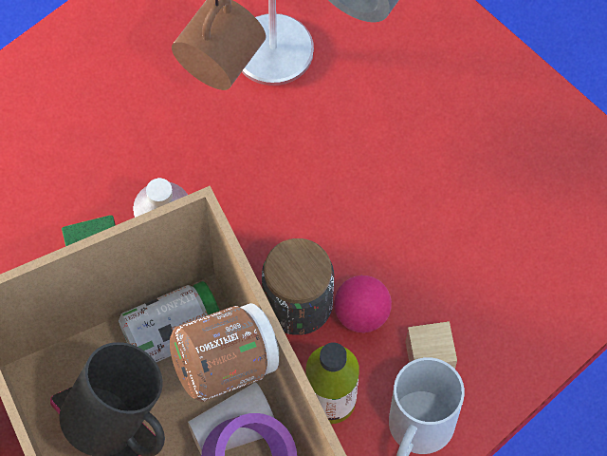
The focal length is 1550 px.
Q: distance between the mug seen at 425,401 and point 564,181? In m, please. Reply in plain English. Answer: ~0.35 m
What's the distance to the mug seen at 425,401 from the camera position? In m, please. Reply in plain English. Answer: The mug seen at 425,401 sits about 1.86 m away.
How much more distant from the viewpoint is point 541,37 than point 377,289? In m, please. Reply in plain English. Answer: Around 1.11 m deeper.
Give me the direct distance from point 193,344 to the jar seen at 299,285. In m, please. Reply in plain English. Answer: 0.22 m
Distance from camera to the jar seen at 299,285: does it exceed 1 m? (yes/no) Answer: yes
